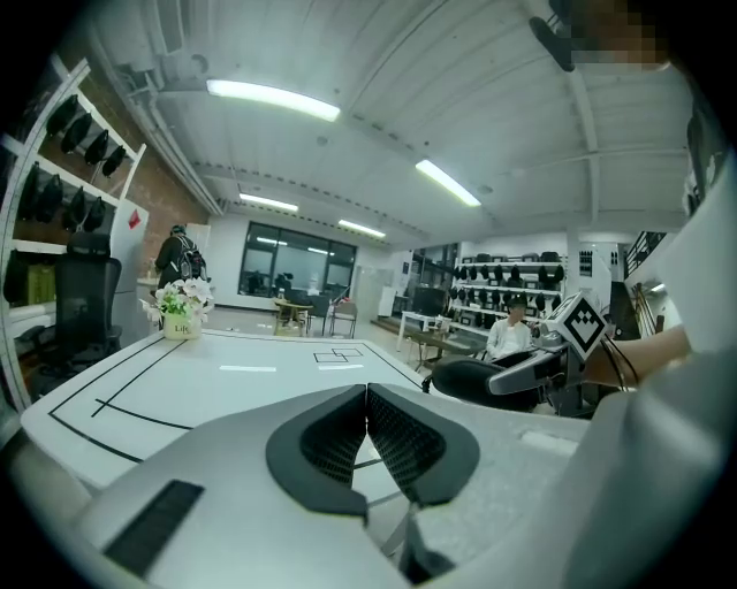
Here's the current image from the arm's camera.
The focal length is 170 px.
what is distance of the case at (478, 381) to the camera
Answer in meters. ~0.20 m
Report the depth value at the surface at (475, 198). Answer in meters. ~2.04 m
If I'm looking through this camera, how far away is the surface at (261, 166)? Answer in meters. ~2.39 m
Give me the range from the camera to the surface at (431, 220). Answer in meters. ~3.78 m
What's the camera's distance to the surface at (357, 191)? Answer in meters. ~3.12 m
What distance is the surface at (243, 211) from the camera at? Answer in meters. ~4.10 m
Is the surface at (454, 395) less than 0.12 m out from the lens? no
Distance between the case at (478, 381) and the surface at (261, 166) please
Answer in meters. ~3.84 m
